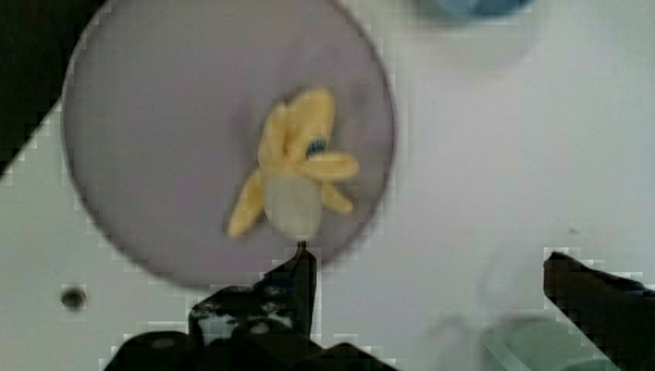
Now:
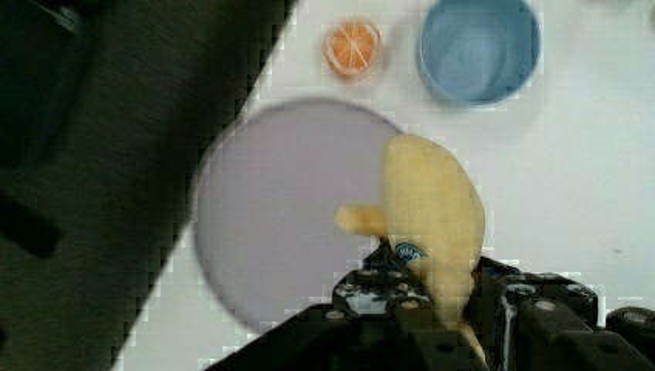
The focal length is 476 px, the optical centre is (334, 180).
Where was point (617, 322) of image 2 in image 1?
on the gripper
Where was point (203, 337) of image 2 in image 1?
out of view
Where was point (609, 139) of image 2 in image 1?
out of view
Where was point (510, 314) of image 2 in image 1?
on the gripper
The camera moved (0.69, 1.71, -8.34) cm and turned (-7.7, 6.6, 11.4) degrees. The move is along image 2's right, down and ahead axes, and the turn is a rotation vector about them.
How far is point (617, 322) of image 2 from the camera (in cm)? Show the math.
In image 1: it moves with the camera, so can't triangulate
Depth ≈ 11.2 cm
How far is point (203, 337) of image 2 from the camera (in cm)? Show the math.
In image 1: out of view, so can't triangulate
Depth ≈ 48.2 cm
